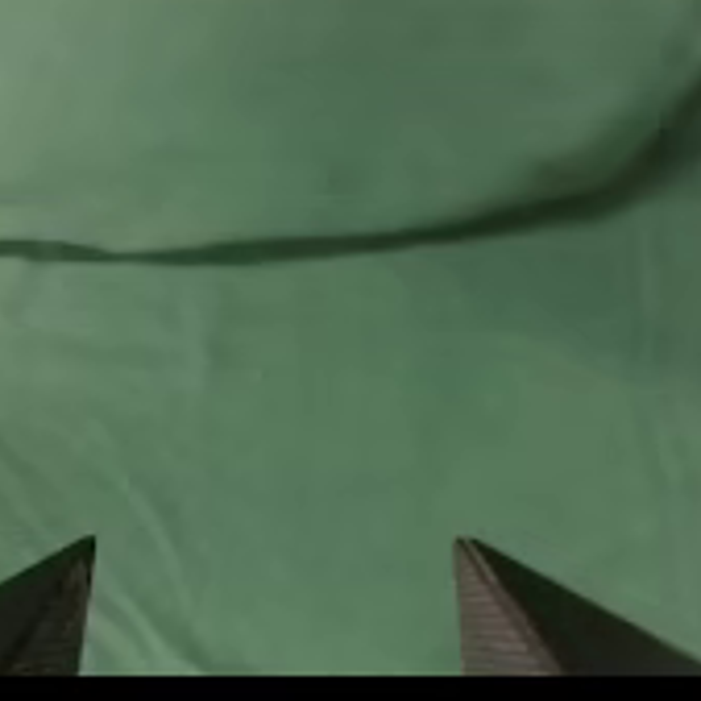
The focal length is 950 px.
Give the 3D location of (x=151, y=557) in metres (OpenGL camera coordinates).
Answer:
(-0.069, -0.072, -0.324)

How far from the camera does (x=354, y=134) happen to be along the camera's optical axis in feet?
0.764

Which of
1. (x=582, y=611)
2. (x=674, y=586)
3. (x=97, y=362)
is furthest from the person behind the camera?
(x=97, y=362)

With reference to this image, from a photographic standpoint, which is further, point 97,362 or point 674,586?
point 97,362

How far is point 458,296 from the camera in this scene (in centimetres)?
22.8

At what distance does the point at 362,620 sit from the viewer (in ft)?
0.904

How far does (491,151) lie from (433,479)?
84 millimetres

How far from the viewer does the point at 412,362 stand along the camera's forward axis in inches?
9.48

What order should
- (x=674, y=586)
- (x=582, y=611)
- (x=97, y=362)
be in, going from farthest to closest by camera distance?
(x=97, y=362), (x=674, y=586), (x=582, y=611)

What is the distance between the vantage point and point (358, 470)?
261 millimetres

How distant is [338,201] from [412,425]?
6.0 centimetres

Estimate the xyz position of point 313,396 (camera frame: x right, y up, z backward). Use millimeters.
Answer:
(-10, -13, -263)

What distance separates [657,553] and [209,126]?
0.156 meters

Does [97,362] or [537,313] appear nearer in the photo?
[537,313]

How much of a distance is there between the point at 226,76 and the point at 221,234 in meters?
0.042

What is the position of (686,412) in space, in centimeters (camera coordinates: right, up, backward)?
(7.0, -1.3, -20.5)

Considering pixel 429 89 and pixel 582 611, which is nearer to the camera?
pixel 582 611

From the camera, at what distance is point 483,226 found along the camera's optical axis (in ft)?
0.720

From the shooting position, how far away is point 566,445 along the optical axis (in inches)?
8.77

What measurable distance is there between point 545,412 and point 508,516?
3.1 cm

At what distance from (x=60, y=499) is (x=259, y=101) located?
0.582ft

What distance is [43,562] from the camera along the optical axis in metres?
0.174

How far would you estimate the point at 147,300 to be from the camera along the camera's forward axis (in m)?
0.291
